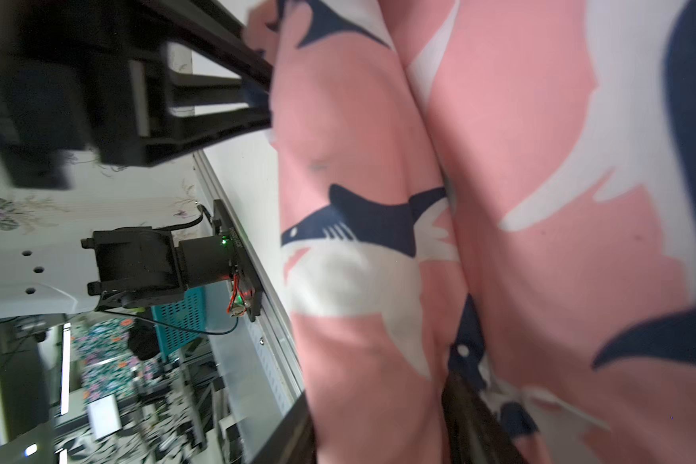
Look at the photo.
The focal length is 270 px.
Must the end effector translate rightward to align with the garment at [578, 287]? Yep
Seen from my wrist camera, is the garment at [578, 287] above or below my line, and how far? Up by 41 millimetres
